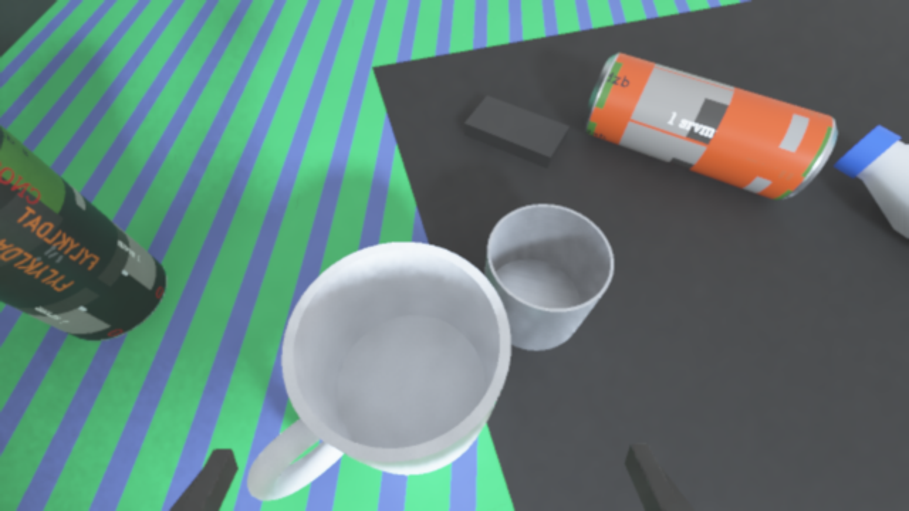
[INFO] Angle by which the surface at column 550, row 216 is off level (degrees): 90
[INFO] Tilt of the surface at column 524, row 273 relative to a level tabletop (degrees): 0
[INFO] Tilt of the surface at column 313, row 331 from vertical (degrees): 0
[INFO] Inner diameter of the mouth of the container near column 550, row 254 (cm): 5.4
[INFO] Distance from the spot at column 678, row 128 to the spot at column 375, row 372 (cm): 22.4
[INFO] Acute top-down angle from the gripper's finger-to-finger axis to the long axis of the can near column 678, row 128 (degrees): 29
